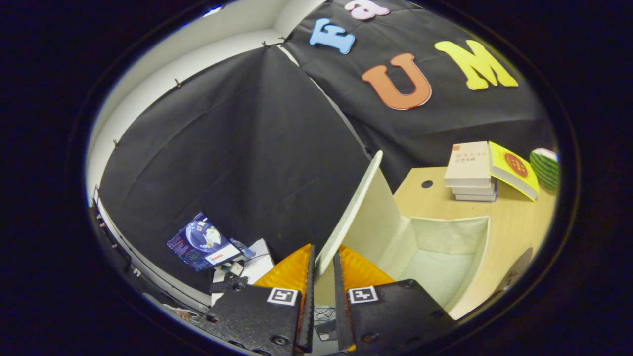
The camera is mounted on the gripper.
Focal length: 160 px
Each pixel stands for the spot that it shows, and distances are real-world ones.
Euclidean distance the spot at pixel column 436, row 157 to the spot at pixel column 425, row 198: 0.287 m
the spot at pixel column 425, row 198 distance from lens: 0.566 m
the spot at pixel column 325, row 206/the spot at pixel column 230, row 131 farther from lens: The spot at pixel column 325, row 206
the spot at pixel column 253, row 121 observed depth: 0.782 m
farther one between the spot at pixel column 436, row 157 and the spot at pixel column 301, row 157: The spot at pixel column 301, row 157
camera range to the spot at pixel column 339, row 61: 0.623 m
